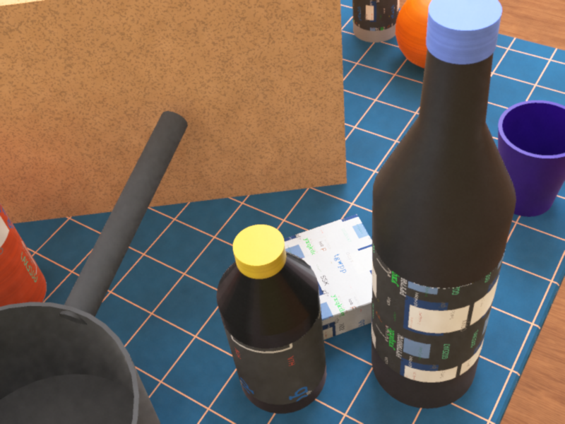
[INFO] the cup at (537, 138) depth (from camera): 23.6 inches
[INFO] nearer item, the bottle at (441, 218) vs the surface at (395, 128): the bottle at (441, 218)
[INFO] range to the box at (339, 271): 21.6 inches
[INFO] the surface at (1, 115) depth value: 21.9 inches
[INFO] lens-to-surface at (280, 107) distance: 22.5 inches
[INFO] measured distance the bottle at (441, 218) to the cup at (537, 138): 11.3 inches
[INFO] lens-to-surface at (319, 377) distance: 19.7 inches
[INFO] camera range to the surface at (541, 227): 23.4 inches
